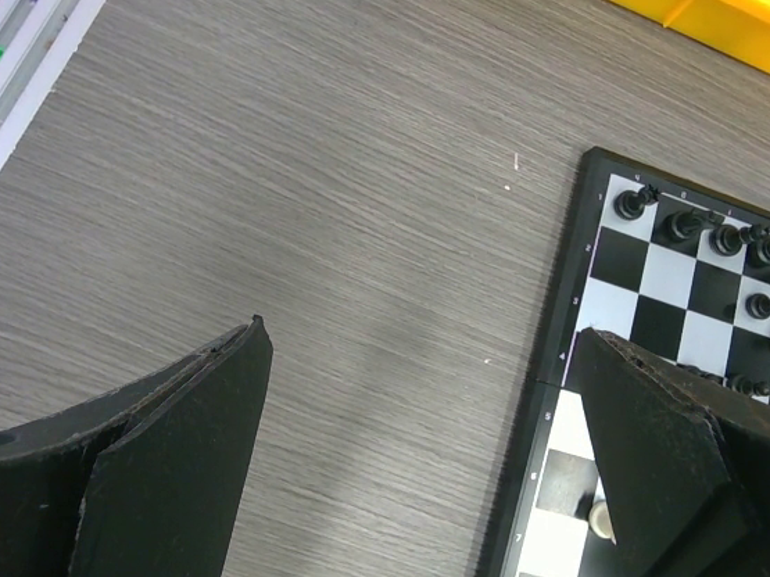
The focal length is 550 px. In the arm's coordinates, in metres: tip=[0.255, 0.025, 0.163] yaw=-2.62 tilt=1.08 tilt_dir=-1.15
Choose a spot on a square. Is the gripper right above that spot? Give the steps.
Square: pixel (656, 328)
Where the gripper would land: (375, 360)
Gap right in the picture: about 0.157 m
Gap up in the picture: about 0.018 m
Picture right, in the arm's axes = (cos(yaw), sin(yaw)) = (cos(-2.62), sin(-2.62)) = (-0.867, -0.498)
Picture up, in the arm's axes = (-sin(yaw), cos(yaw)) = (0.498, -0.867)
Move = gap right * picture right + gap up * picture up = 0.157 * (-0.867, -0.498) + 0.018 * (0.498, -0.867) = (-0.127, -0.094) m
New position = tip + move = (0.255, 0.025) + (-0.127, -0.094) = (0.128, -0.069) m
Distance to move = sqrt((-0.127)^2 + (-0.094)^2) = 0.158 m
Lined up (within 0.02 m)? 0.158 >= 0.02, so no
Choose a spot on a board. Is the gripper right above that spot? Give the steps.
Board: pixel (669, 296)
Where the gripper would land: (375, 360)
Gap right in the picture: about 0.165 m
Gap up in the picture: about 0.037 m
Picture right, in the arm's axes = (cos(yaw), sin(yaw)) = (cos(-2.62), sin(-2.62)) = (-0.867, -0.498)
Picture up, in the arm's axes = (-sin(yaw), cos(yaw)) = (0.498, -0.867)
Move = gap right * picture right + gap up * picture up = 0.165 * (-0.867, -0.498) + 0.037 * (0.498, -0.867) = (-0.125, -0.114) m
New position = tip + move = (0.255, 0.025) + (-0.125, -0.114) = (0.130, -0.089) m
Distance to move = sqrt((-0.125)^2 + (-0.114)^2) = 0.169 m
Lined up (within 0.02 m)? 0.169 >= 0.02, so no
